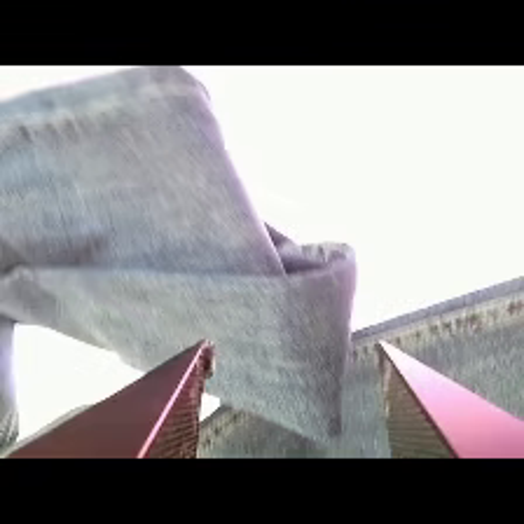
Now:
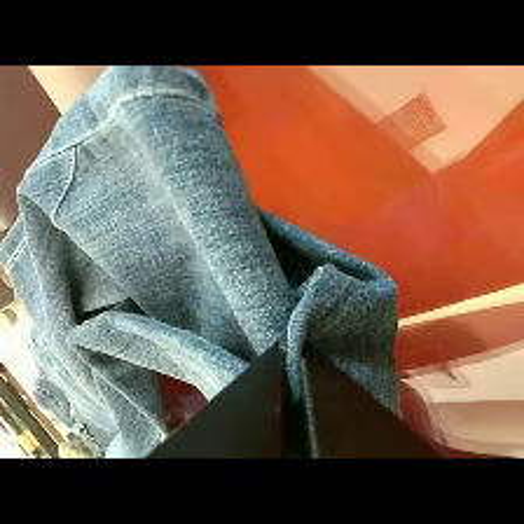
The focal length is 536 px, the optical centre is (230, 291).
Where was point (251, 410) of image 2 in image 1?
on the gripper
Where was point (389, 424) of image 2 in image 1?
on the gripper
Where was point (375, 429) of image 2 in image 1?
on the gripper
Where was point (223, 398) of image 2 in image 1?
on the gripper
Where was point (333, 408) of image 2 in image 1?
on the gripper
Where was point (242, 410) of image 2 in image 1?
on the gripper
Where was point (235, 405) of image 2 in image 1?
on the gripper
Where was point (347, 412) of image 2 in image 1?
on the gripper
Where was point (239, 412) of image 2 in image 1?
on the gripper
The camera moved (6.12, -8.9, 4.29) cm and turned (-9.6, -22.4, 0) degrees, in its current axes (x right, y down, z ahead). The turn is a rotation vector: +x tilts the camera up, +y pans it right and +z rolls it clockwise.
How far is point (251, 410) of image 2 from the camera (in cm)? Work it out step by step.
In image 1: it moves with the camera, so can't triangulate
Estimated depth: about 11.7 cm
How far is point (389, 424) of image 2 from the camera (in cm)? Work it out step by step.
In image 1: it moves with the camera, so can't triangulate
Estimated depth: about 11.0 cm
